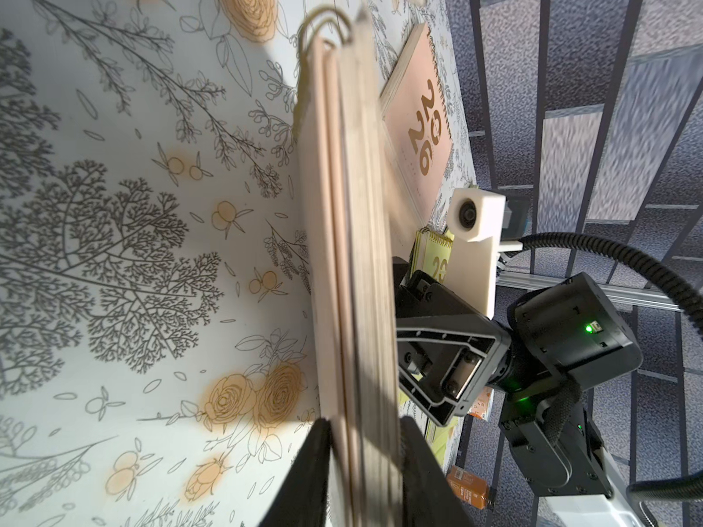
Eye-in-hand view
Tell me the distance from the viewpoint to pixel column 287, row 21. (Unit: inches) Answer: about 6.9 inches
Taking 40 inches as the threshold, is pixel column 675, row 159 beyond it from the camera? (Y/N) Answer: N
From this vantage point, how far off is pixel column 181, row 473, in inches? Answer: about 6.0 inches
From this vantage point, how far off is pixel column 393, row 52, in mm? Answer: about 277 millimetres
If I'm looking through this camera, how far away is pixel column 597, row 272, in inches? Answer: about 31.3 inches
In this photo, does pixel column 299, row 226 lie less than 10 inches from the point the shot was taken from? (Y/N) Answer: Y
